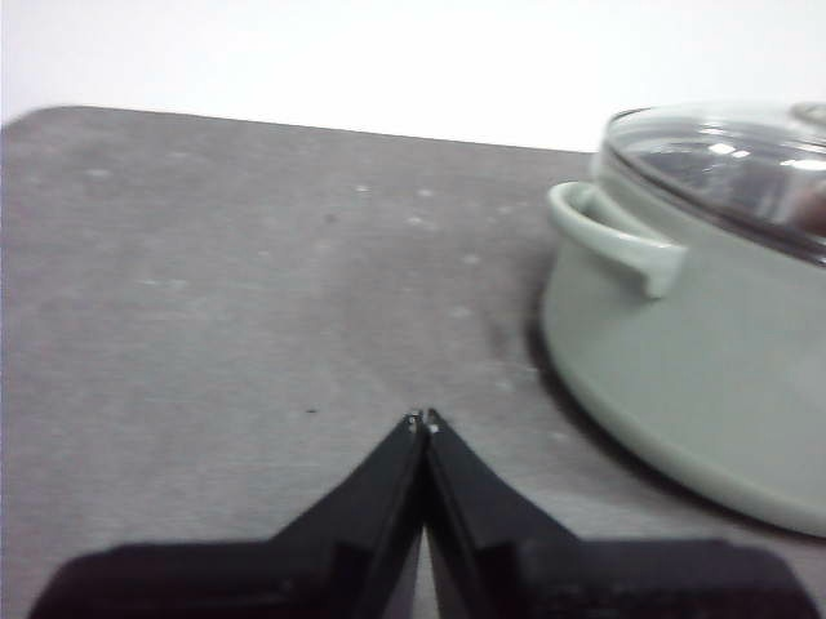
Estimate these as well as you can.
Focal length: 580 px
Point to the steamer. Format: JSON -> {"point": [698, 323]}
